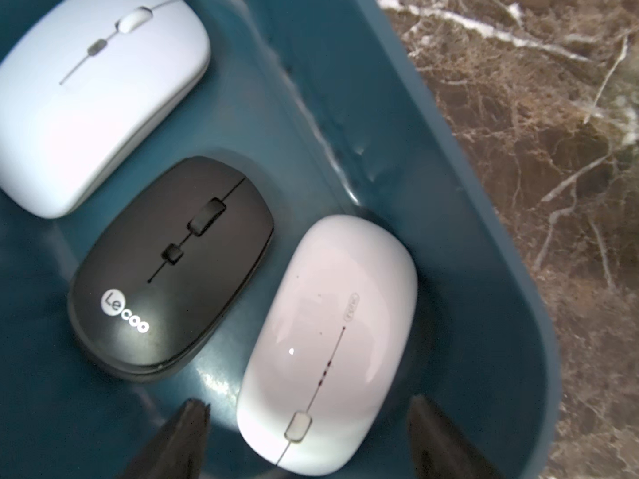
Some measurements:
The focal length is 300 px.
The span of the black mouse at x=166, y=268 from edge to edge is 5.7 centimeters.
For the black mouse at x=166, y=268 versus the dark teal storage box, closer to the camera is the black mouse.
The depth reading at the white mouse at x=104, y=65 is 12.1 centimeters.
